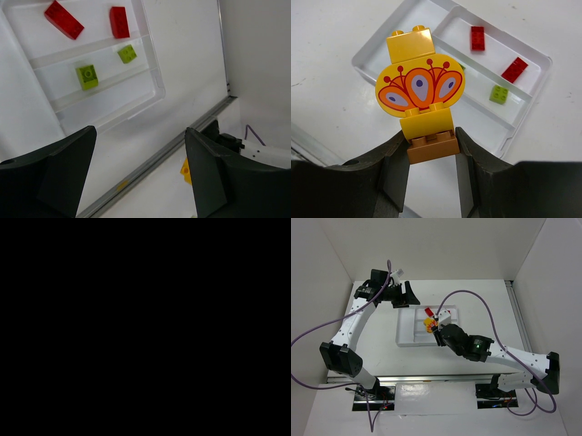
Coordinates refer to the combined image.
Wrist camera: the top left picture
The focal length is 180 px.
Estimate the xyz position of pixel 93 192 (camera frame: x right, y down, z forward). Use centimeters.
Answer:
(-12.7, 19.8, 42.9)

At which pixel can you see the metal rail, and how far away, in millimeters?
(150, 161), 534 millimeters

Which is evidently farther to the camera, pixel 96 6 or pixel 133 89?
pixel 133 89

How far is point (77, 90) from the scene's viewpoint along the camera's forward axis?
0.37m

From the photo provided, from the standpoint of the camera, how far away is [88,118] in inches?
15.42

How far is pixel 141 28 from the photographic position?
1.435 ft

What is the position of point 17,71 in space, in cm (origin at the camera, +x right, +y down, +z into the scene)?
(-21.9, -6.7, 30.3)

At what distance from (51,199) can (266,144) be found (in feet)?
3.10

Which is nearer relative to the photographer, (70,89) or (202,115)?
(70,89)

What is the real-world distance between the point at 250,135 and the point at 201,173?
88.5cm

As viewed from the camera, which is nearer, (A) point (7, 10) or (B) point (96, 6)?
(A) point (7, 10)

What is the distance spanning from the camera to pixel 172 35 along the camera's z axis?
51.7 centimetres

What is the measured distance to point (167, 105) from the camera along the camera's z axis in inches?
21.50

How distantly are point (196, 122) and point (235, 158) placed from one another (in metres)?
0.59

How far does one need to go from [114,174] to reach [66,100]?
0.22 meters

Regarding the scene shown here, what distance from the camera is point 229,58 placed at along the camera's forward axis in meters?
0.75

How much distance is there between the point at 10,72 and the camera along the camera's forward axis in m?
0.30

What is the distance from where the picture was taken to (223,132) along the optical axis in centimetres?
76.7
